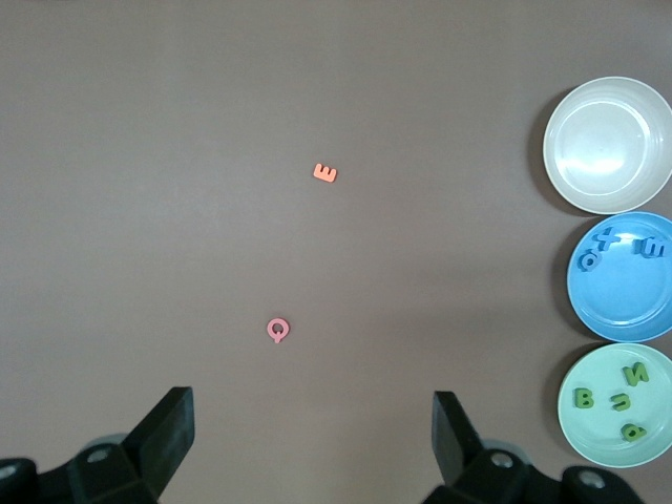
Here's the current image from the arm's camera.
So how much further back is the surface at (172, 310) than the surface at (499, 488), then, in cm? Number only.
54.3
